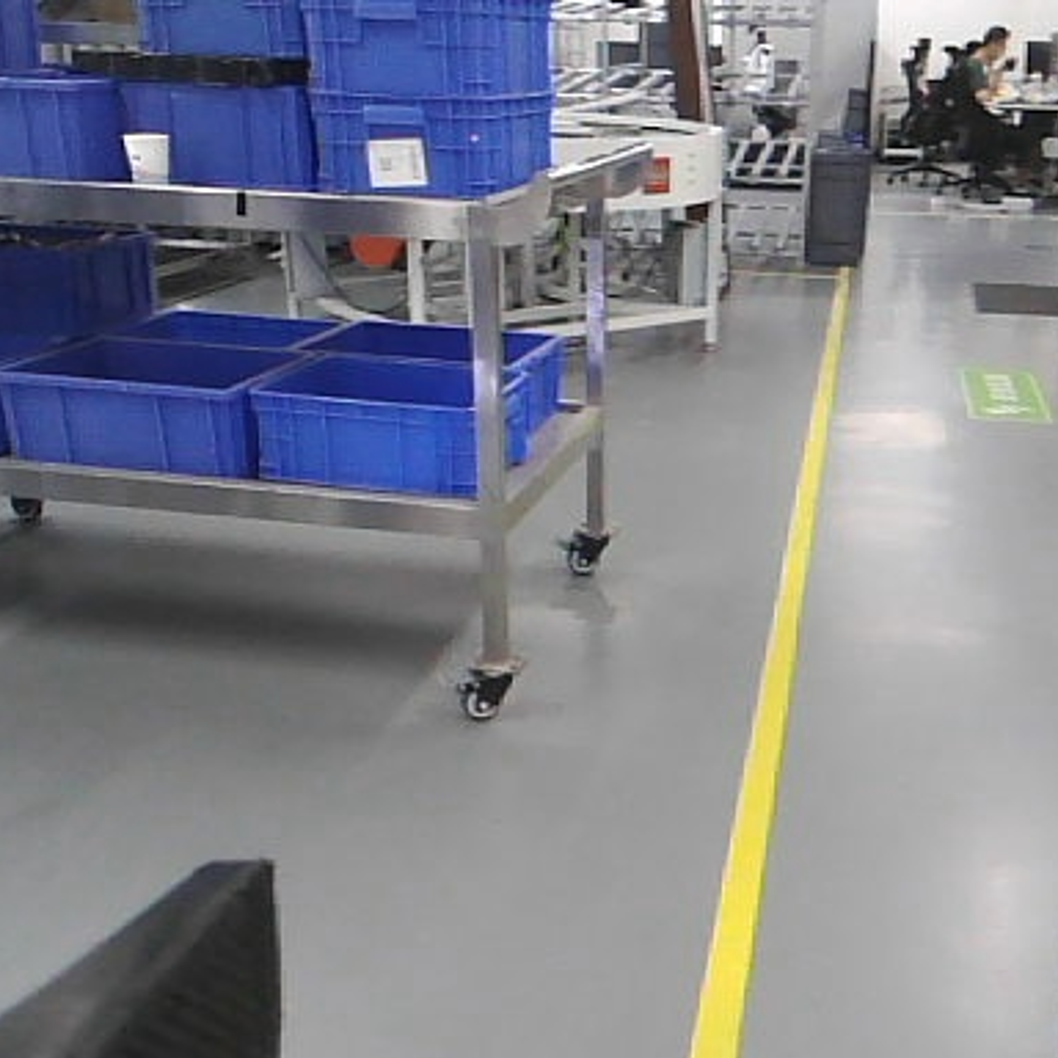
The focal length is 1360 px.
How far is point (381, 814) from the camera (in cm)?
213.3
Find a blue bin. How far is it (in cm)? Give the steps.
Pixel: (155, 406)
Opposite edges: (5, 396), (250, 413)
Apparent size = sqrt((250 - 5)^2 + (413 - 396)^2) = 246 px
Real size: about 44.5 cm
Depth = focal length * real size / apparent size = 1360 * 44.5 / 246 = 246.0 cm
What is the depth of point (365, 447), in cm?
232.8
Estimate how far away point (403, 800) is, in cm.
217.0
